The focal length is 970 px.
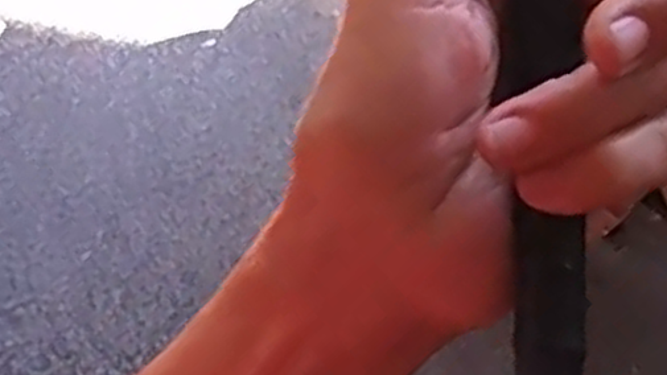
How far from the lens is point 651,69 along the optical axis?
0.706 feet

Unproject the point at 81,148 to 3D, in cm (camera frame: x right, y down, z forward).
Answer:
(-27.1, -4.3, 105.2)

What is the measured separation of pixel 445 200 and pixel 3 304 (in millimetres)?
823

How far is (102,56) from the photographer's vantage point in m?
1.122

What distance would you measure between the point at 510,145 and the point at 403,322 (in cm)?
4.9

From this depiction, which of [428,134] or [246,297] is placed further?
[246,297]

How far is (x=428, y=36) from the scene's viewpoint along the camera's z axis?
21.6cm

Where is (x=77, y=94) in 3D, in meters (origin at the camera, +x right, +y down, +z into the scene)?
(-0.287, -0.105, 1.090)

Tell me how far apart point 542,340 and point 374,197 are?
49 mm

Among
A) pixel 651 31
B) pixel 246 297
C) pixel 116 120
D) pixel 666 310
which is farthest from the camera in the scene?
pixel 116 120

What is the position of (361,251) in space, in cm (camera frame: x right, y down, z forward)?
(0.6, 1.5, 22.6)

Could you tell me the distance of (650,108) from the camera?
21.9 cm

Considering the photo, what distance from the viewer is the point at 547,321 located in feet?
0.724

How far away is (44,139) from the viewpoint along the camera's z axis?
1.063 m

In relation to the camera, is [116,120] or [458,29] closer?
[458,29]

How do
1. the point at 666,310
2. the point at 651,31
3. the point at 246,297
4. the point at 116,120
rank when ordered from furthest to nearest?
the point at 116,120
the point at 666,310
the point at 246,297
the point at 651,31

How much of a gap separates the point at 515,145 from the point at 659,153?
3.4 centimetres

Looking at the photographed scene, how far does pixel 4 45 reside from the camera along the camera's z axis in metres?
1.124

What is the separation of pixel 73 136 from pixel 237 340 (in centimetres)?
84.9

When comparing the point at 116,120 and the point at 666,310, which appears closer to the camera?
the point at 666,310

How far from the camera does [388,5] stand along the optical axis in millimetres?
217

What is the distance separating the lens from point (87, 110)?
3.543ft

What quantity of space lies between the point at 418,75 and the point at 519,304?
0.057 metres
